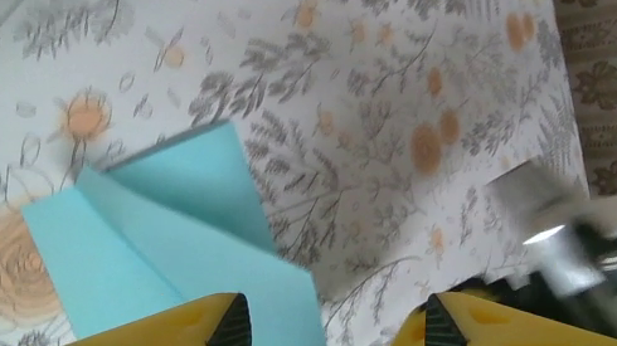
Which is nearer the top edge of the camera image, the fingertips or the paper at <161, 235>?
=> the paper at <161, 235>
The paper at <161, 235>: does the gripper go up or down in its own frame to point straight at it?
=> down
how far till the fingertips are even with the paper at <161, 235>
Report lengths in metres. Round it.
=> ~0.10m
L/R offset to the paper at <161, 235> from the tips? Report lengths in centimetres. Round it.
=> left by 7cm
